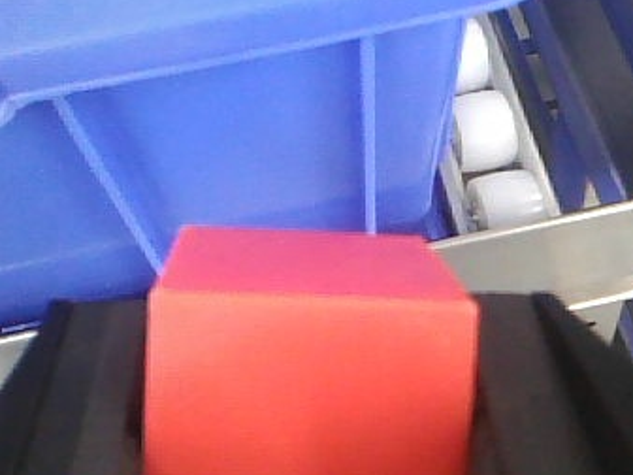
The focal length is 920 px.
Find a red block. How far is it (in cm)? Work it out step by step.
Position in the image: (309, 383)
Edge pixels: (145, 409), (469, 415)
Size in pixels = √((469 - 145)² + (415 - 409)²) = 324 px
Actual size ≈ 3.3 cm
Distance from the camera = focal length · actual size / size in pixels = 920 · 3.3 / 324 = 9.4 cm
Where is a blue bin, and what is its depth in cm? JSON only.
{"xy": [80, 63], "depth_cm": 17.7}
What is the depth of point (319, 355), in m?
0.094
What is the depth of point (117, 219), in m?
0.261
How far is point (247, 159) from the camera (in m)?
0.250
